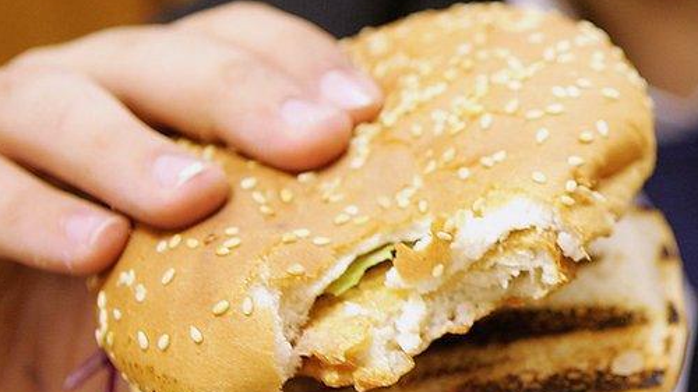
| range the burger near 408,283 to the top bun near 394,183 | 0.022 m |
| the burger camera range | 0.278 m |
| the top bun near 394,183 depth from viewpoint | 0.291 m |
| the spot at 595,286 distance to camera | 0.322 m |
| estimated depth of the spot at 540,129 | 0.287 m |
